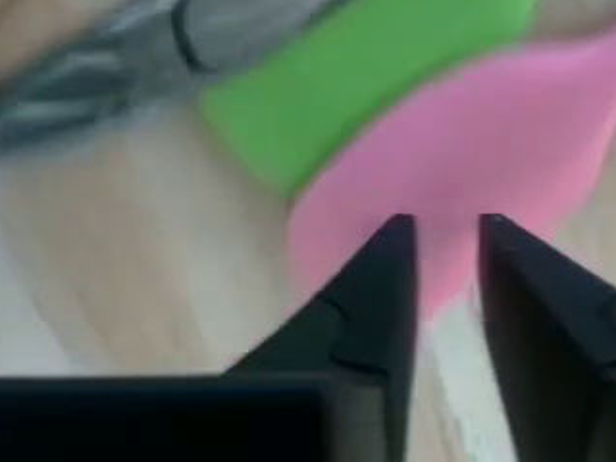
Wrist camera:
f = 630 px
If y grows downward from the top of the photo, does the green spatula at (422, 10) have a smaller y than the pink spatula at (482, 145)? Answer in JSON. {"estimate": "yes"}
Going to the metal spoon at (230, 10) after the pink spatula at (482, 145), would the gripper head left or right? Answer in JSON. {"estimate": "left"}
Suppose I flip the picture like a mirror. Where does the metal spoon at (230, 10) land relative to the green spatula at (422, 10): left or right? Answer in JSON. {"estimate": "right"}
